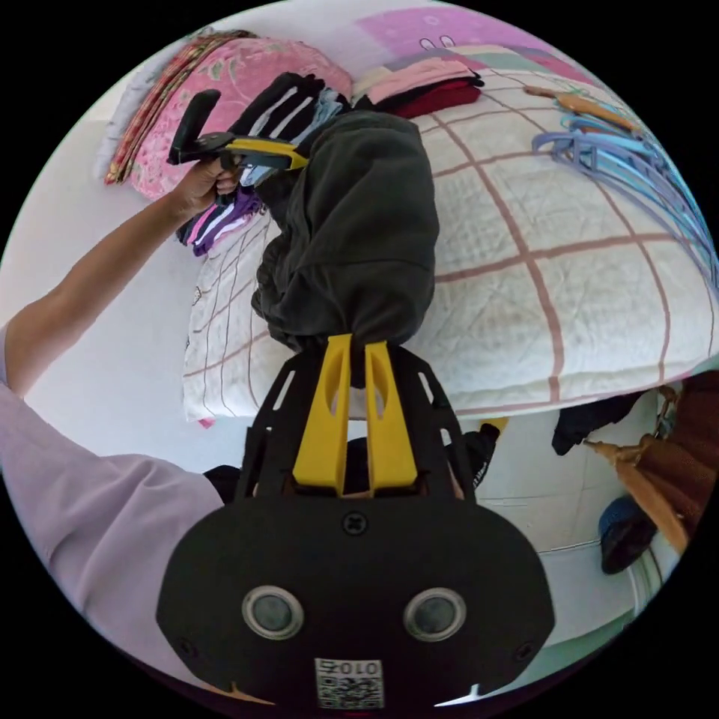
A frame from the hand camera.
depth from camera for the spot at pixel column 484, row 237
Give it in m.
About 0.222 metres from the camera.
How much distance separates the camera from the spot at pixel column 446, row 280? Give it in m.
Estimated at 0.249 metres.
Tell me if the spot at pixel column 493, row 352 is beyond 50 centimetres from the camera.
No
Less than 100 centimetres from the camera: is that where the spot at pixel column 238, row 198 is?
Yes
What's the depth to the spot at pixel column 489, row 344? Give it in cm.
It's about 21.7 centimetres away.
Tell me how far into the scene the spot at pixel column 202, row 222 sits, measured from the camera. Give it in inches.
About 21.2 inches from the camera.
